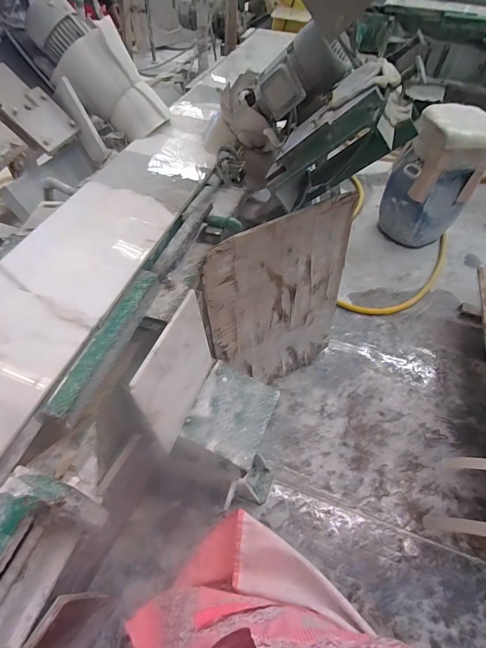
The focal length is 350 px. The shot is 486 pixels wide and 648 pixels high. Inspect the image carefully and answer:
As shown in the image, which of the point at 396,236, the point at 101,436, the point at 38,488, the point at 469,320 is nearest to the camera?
the point at 38,488

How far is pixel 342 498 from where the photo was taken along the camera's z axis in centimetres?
125.6

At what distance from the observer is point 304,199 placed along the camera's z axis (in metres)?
0.94

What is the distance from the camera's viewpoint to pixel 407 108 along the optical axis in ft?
2.75

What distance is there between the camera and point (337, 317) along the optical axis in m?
1.75

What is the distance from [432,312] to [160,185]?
143.4 centimetres

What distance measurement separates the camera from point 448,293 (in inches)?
72.27

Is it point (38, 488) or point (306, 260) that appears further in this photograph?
point (306, 260)

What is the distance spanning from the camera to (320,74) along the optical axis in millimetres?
909

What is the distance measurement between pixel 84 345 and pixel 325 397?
1031mm

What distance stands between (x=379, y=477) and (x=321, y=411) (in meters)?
0.30

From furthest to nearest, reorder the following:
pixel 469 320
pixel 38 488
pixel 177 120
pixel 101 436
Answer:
1. pixel 469 320
2. pixel 177 120
3. pixel 101 436
4. pixel 38 488

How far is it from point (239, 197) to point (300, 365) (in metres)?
0.75

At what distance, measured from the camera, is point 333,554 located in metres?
1.12

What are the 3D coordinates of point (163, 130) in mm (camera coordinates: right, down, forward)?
(-279, -677, 1227)

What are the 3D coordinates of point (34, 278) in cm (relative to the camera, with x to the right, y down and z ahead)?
(-46.6, -10.3, 78.5)

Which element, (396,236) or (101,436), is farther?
(396,236)

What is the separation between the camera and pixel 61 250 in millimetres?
839

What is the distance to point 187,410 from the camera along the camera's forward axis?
97.2 centimetres

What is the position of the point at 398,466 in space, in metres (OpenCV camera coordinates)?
(0.575, 0.529, 1.301)

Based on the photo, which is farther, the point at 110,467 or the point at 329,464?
the point at 329,464

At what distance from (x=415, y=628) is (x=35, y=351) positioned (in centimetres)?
129.1

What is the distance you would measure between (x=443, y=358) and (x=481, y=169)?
91.3 centimetres
